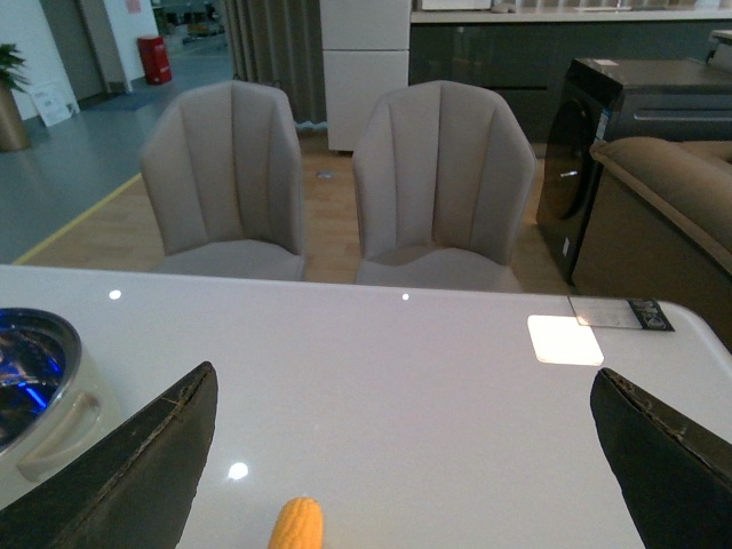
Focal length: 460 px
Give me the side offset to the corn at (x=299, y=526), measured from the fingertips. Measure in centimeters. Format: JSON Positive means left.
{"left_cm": 6.3}
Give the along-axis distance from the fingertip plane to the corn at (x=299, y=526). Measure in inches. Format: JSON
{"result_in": 5.6}
